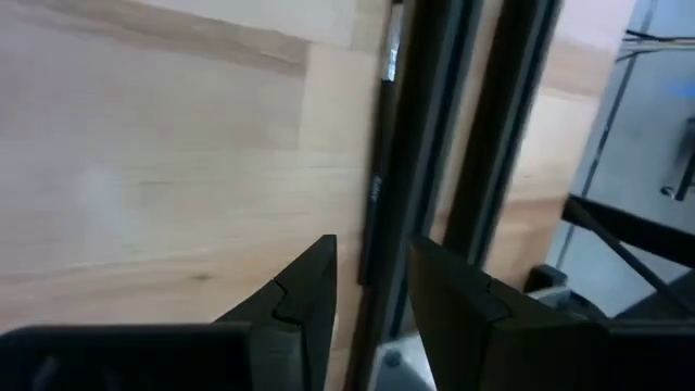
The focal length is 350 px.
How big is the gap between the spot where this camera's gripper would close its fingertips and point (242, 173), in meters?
0.066

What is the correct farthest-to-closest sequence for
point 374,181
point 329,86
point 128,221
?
point 374,181, point 329,86, point 128,221

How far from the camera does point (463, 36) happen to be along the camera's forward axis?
0.152 m

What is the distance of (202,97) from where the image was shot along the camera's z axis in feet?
0.407

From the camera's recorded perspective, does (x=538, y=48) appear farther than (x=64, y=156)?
Yes

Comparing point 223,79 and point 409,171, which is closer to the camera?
point 223,79

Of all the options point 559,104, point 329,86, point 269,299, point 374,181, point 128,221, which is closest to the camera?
point 269,299

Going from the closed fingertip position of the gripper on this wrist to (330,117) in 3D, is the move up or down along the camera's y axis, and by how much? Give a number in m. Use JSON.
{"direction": "up", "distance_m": 0.051}

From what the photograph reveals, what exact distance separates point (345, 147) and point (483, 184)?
0.085 meters

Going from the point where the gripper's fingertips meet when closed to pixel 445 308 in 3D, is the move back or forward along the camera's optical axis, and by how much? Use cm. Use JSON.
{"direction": "back", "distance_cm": 3.1}

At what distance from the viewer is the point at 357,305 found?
19.9 cm

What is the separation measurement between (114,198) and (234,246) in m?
0.048

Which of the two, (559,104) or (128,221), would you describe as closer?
(128,221)

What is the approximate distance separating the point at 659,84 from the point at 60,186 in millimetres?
2118

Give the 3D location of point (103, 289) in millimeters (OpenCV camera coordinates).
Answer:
(-88, 35, 129)

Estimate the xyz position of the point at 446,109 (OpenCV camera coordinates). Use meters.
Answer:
(0.046, -0.039, 0.160)

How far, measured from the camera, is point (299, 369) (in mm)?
54

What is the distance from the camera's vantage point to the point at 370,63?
15.3cm

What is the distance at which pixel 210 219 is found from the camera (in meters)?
0.140

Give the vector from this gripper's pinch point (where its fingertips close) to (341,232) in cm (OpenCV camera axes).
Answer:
(-1.3, 0.0, 6.7)

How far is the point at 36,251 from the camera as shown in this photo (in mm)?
114

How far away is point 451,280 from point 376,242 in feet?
0.349

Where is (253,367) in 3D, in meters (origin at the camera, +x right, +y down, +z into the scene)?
(-0.009, 0.017, 0.034)

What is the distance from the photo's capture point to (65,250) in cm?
11.8

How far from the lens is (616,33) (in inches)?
9.22

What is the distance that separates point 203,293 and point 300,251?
0.149 ft

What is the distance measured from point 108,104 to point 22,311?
0.076m
